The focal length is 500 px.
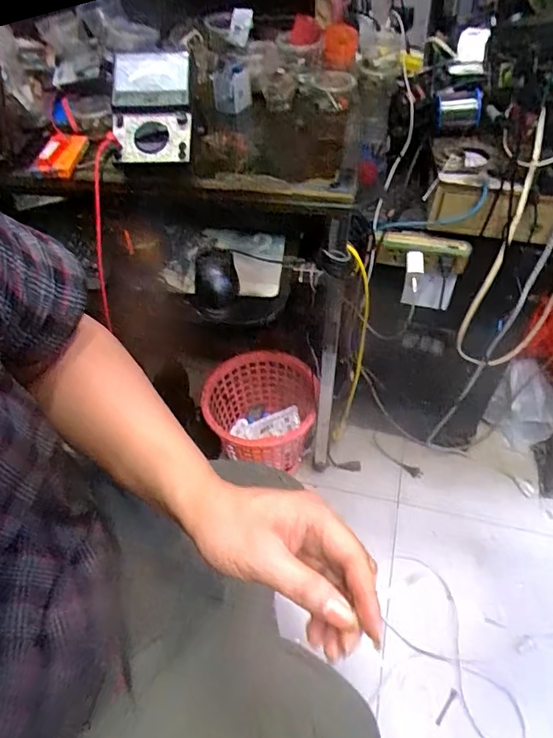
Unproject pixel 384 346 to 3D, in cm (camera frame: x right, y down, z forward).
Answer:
(24.4, -5.2, 114.1)

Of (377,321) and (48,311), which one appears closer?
(48,311)

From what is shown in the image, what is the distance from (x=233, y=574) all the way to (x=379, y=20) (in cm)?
101.4

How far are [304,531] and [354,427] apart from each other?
1.03 m

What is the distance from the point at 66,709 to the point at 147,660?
13.5cm

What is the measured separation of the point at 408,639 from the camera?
103.9 centimetres

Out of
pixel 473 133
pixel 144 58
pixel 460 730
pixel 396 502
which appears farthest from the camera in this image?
pixel 396 502

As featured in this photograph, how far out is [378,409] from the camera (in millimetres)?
1278

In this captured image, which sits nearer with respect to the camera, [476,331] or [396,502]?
[476,331]

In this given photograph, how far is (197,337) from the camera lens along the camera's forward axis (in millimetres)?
1291

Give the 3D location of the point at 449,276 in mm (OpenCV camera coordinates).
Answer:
(298, -160, 871)

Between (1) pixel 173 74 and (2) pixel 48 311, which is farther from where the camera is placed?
(1) pixel 173 74

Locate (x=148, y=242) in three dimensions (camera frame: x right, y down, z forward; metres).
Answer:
(-0.203, -0.201, 0.802)

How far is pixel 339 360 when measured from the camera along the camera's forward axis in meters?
1.13

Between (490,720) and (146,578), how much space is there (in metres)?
0.80

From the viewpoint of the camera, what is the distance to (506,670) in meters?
1.00

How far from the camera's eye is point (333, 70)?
872mm

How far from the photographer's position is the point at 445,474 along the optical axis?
127.1cm

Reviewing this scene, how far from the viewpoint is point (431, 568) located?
1137mm

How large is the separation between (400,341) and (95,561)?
83.3 centimetres

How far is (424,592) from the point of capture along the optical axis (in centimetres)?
110.3

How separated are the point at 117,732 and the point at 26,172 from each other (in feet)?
2.34

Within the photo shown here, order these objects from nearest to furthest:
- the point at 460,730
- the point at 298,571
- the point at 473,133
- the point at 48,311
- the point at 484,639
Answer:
the point at 298,571 < the point at 48,311 < the point at 473,133 < the point at 460,730 < the point at 484,639
